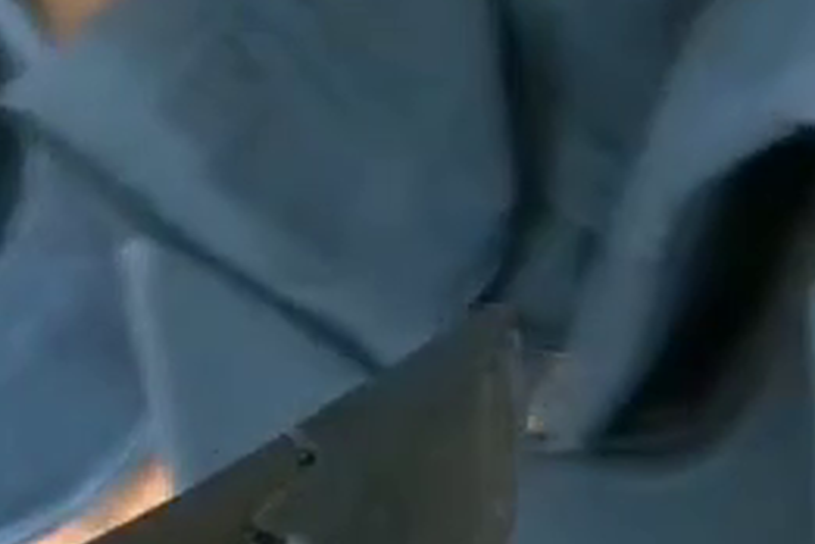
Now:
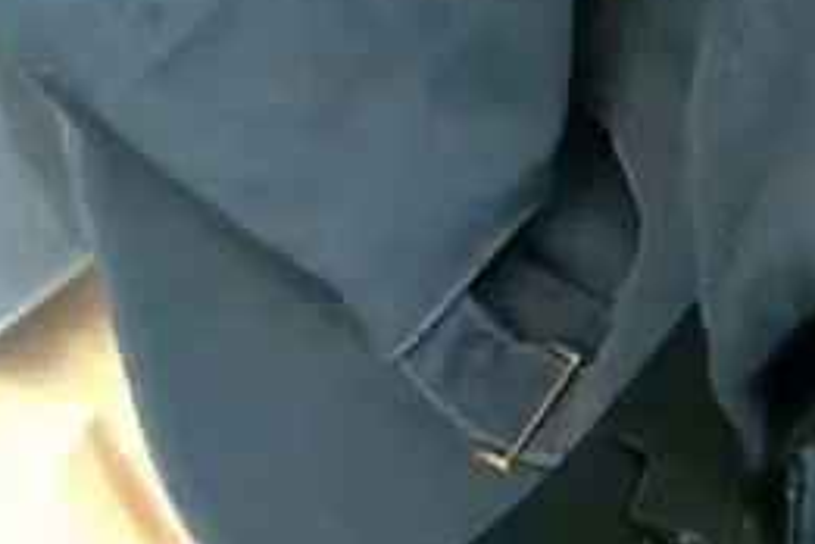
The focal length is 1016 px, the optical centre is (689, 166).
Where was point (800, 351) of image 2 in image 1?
on the gripper
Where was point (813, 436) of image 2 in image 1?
on the gripper
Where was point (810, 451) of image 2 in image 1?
on the gripper
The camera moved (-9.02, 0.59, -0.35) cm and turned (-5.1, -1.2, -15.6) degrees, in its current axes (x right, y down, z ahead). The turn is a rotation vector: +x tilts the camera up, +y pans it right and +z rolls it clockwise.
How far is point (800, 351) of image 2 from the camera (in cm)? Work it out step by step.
Same point in image 1: it moves with the camera, so can't triangulate
Estimated depth ≈ 8.3 cm
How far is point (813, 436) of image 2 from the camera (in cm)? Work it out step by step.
Same point in image 1: it moves with the camera, so can't triangulate
Estimated depth ≈ 8.0 cm
